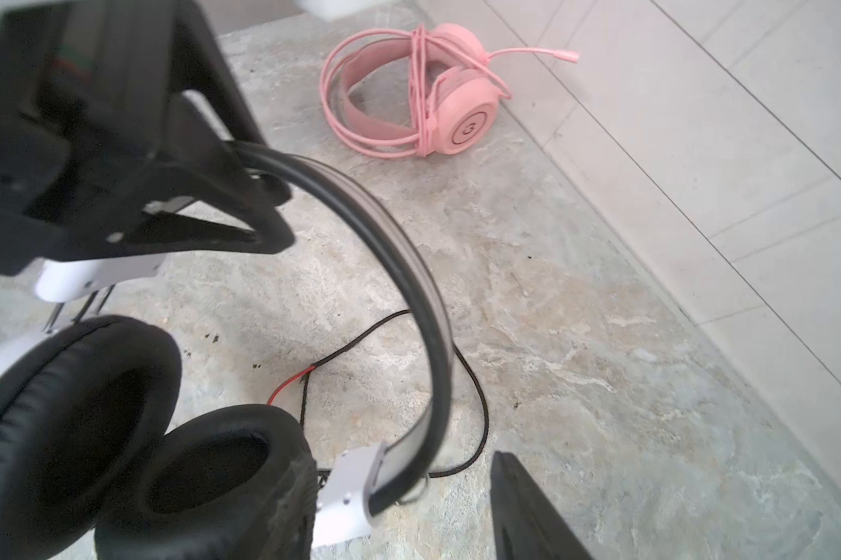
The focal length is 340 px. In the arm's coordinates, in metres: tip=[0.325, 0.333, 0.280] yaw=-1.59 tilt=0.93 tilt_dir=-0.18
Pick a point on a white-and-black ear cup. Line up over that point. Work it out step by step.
White-and-black ear cup: at (78, 408)
Where the gripper would land: (339, 460)
Gap right in the picture ≈ -0.124 m
Gap up in the picture ≈ 0.023 m
Picture right, in the arm's axes = (cos(yaw), sin(yaw)) = (cos(-1.59), sin(-1.59)) = (-0.019, -1.000)
Picture up, in the arm's axes = (-sin(yaw), cos(yaw)) = (1.000, -0.019)
Move = gap right · picture right + gap up · picture up = -0.124 · (-0.019, -1.000) + 0.023 · (1.000, -0.019) = (0.025, 0.124) m
New position = tip + move = (0.325, 0.333) + (0.025, 0.124) = (0.350, 0.457) m
Length of the move = √(0.025² + 0.124²) = 0.126 m
Already lined up (within 0.02 m)? 0.126 ≥ 0.02, so no
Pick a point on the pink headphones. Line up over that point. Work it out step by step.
Pink headphones: at (454, 109)
Where the gripper would land: (339, 460)
Gap right in the picture ≈ 0.100 m
Gap up in the picture ≈ 0.344 m
Picture right, in the arm's axes = (cos(yaw), sin(yaw)) = (cos(-1.59), sin(-1.59)) = (-0.019, -1.000)
Picture up, in the arm's axes = (-sin(yaw), cos(yaw)) = (1.000, -0.019)
Move = gap right · picture right + gap up · picture up = 0.100 · (-0.019, -1.000) + 0.344 · (1.000, -0.019) = (0.342, -0.107) m
New position = tip + move = (0.325, 0.333) + (0.342, -0.107) = (0.667, 0.226) m
Length of the move = √(0.342² + (-0.107)²) = 0.358 m
Already lined up (within 0.02 m)? 0.358 ≥ 0.02, so no
